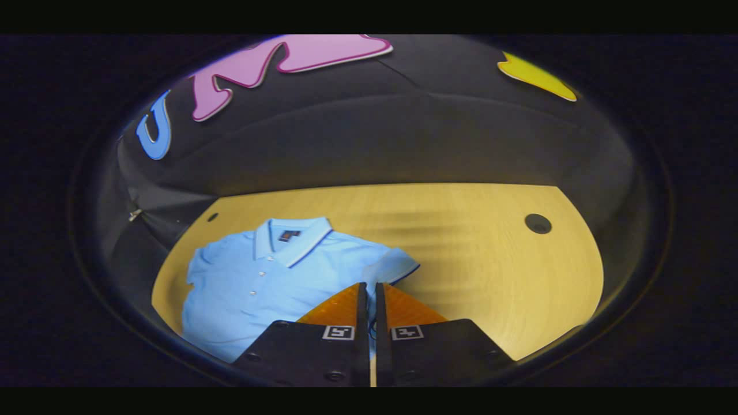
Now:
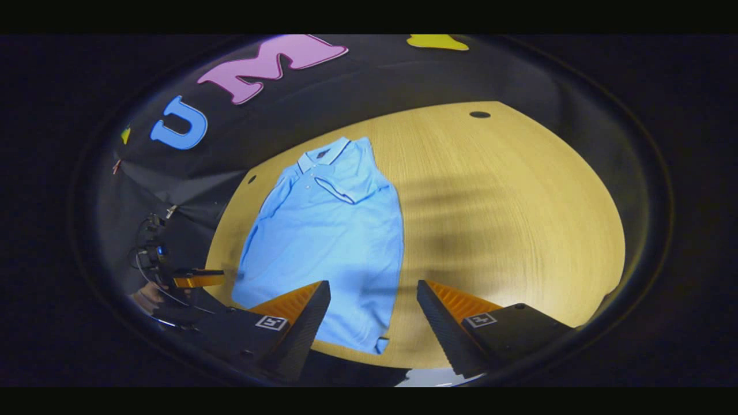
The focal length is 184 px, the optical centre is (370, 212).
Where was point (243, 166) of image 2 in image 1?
[213, 193]
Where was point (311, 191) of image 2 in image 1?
[260, 300]
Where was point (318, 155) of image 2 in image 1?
[282, 235]
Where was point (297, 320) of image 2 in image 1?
on the gripper
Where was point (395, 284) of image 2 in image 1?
out of view
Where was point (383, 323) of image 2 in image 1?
out of view
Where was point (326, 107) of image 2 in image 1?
[318, 156]
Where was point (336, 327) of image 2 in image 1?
out of view
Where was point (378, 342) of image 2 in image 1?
out of view
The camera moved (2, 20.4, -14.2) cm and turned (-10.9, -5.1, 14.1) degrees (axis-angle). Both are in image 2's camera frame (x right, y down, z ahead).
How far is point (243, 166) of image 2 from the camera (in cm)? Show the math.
Same point in image 1: (213, 193)
Lens distortion: too large to triangulate
Depth: about 69.2 cm
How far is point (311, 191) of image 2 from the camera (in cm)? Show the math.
Same point in image 1: (260, 300)
Lens distortion: too large to triangulate
Depth: about 40.9 cm
